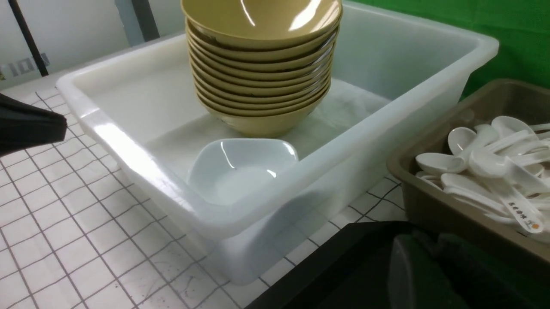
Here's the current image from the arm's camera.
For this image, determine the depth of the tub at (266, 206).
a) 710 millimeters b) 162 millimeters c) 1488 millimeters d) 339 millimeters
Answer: d) 339 millimeters
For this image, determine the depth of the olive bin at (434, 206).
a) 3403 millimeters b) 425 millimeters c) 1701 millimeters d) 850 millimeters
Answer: b) 425 millimeters
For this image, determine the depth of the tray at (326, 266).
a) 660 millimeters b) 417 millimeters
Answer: b) 417 millimeters
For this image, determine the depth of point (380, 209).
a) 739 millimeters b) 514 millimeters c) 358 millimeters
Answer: b) 514 millimeters
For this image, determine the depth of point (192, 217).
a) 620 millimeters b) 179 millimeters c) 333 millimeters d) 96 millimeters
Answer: c) 333 millimeters
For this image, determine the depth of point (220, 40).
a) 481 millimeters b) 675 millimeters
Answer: a) 481 millimeters
